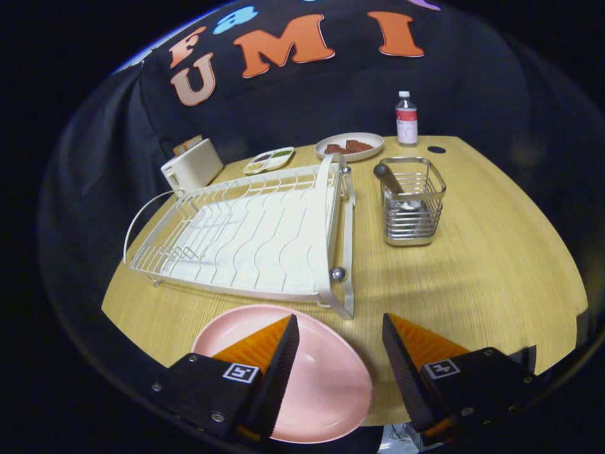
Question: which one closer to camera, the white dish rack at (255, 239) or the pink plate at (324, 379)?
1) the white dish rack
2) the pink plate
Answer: 2) the pink plate

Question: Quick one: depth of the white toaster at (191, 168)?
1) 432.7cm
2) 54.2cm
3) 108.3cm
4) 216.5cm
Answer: 2) 54.2cm

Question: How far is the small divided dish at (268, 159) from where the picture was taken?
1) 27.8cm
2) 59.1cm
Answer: 2) 59.1cm

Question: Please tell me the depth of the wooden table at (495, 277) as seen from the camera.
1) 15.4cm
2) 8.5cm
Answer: 1) 15.4cm

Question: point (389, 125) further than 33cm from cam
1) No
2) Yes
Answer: 2) Yes

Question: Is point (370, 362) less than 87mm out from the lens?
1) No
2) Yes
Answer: 1) No

